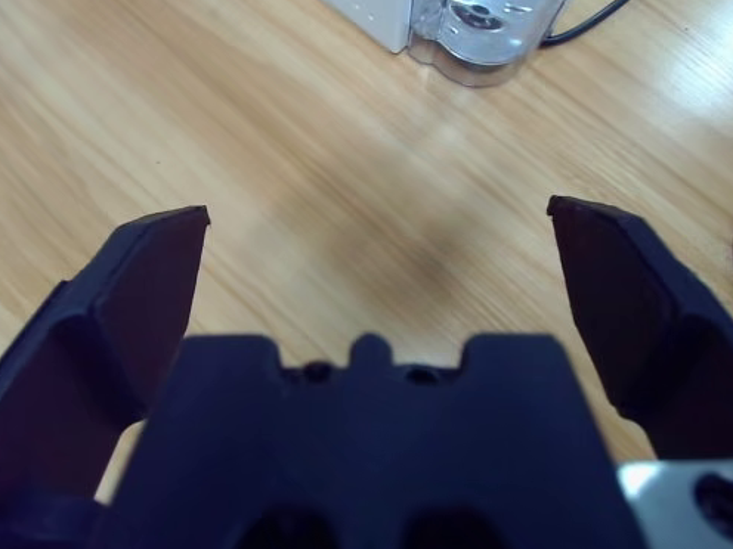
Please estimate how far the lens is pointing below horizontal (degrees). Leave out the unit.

83

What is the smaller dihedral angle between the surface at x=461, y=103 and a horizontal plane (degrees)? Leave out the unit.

0

